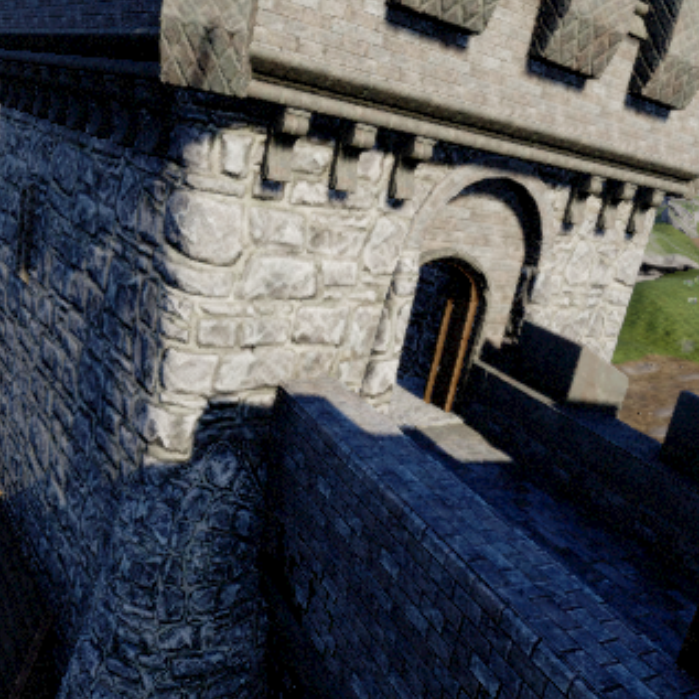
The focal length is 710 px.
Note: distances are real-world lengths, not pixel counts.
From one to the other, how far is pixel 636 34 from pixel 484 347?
5.40m

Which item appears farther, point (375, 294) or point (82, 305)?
point (82, 305)

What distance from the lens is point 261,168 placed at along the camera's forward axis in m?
8.17

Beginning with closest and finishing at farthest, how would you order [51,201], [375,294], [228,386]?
[228,386]
[375,294]
[51,201]

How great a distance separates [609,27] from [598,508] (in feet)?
21.5

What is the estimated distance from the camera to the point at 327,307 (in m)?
9.52

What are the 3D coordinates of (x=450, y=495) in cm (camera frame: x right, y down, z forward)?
(102, 146, 720)

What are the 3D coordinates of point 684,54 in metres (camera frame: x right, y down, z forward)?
(5.10, -4.52, 10.76)

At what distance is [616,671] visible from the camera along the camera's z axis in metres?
5.09

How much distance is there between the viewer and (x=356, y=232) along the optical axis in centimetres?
938

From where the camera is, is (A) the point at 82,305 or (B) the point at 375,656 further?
(A) the point at 82,305

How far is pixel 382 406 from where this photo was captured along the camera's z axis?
10.6 meters

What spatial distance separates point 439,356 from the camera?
41.1 feet

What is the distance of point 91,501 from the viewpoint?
34.9ft

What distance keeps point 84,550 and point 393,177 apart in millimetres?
7313

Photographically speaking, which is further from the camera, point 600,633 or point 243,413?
point 243,413

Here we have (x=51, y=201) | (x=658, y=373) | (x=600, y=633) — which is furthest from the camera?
(x=658, y=373)

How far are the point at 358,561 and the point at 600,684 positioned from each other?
3.04 metres

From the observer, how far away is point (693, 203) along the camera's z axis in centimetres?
7122

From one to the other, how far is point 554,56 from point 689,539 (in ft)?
20.9

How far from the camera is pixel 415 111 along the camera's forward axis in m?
8.75

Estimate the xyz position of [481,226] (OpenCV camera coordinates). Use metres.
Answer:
(2.12, -2.00, 11.34)

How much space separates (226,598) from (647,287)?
47.7 m
